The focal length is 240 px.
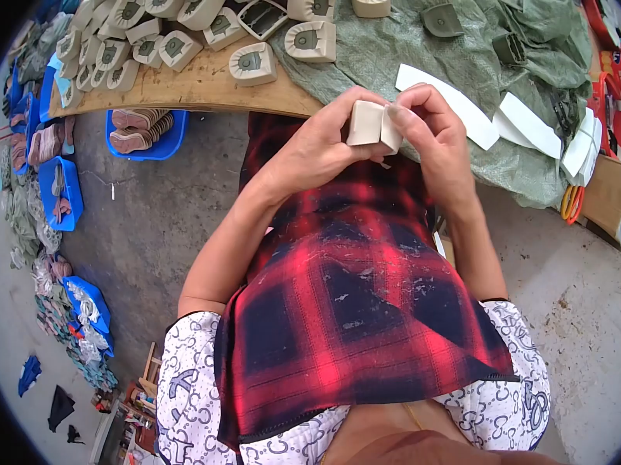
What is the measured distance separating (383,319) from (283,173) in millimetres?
148

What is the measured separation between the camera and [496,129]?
0.786 ft

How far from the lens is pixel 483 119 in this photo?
237 mm

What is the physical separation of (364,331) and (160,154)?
0.956 meters

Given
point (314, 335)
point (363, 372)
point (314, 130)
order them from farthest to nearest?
point (314, 130), point (314, 335), point (363, 372)

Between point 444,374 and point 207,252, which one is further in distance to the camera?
point 207,252

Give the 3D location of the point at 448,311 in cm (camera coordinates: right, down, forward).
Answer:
(11.1, 6.5, 16.3)

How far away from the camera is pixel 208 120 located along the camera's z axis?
885 millimetres

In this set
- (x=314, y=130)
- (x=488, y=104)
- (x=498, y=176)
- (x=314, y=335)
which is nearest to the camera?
(x=314, y=335)

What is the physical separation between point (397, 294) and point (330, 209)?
0.501 ft

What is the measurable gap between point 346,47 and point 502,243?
78.2 centimetres

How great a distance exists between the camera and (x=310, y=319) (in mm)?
165

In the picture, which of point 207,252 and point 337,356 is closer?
point 337,356

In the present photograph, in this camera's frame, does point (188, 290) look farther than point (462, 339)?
Yes

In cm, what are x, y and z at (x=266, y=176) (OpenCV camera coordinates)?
(-4.2, -5.2, 21.7)

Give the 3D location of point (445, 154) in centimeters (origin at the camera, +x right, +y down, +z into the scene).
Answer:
(11.9, -6.9, 17.9)

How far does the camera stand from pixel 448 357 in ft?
0.381

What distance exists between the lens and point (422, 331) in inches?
5.18

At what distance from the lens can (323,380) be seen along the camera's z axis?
142 millimetres

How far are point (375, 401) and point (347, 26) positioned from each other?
1.158 ft

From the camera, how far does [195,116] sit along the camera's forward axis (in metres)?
0.877

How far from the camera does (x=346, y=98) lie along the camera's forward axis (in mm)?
184

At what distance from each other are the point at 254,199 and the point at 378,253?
12.6 centimetres
